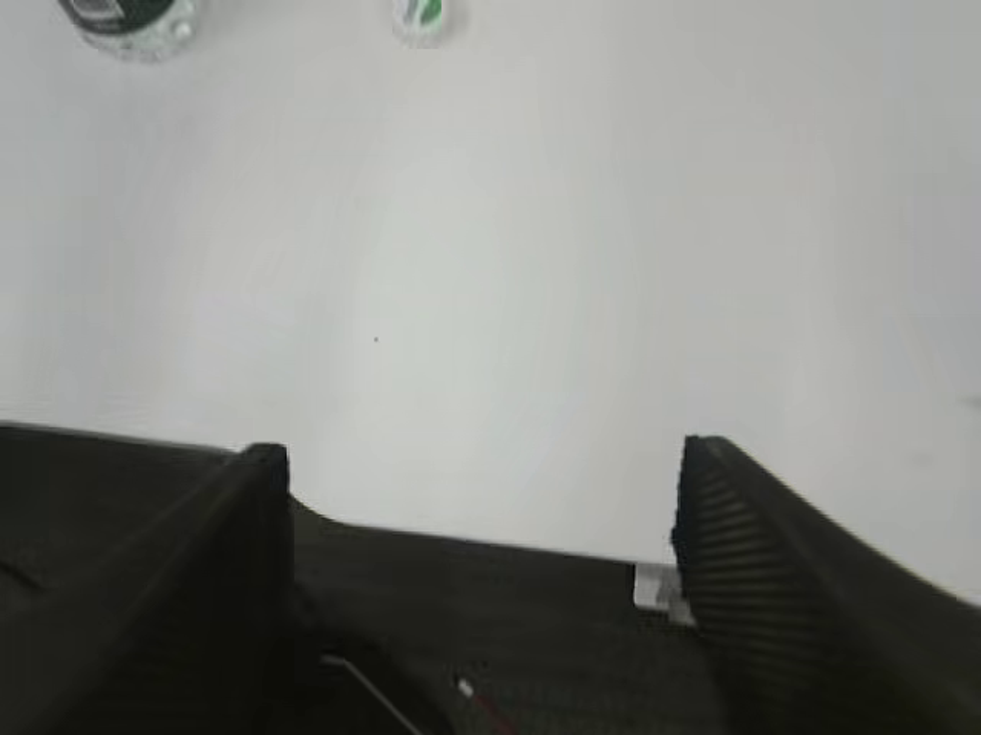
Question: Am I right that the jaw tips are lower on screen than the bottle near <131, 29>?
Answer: Yes.

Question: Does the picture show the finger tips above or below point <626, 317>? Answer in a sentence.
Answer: The finger tips appear below point <626, 317> in the picture.

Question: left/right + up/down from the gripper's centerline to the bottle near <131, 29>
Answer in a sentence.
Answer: For a straight-on approach to the bottle near <131, 29>, shift the end effector 16.1 cm left and 5.8 cm up.

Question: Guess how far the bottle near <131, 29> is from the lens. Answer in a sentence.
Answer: From the viewpoint of this photo, the bottle near <131, 29> is 35.6 cm away.

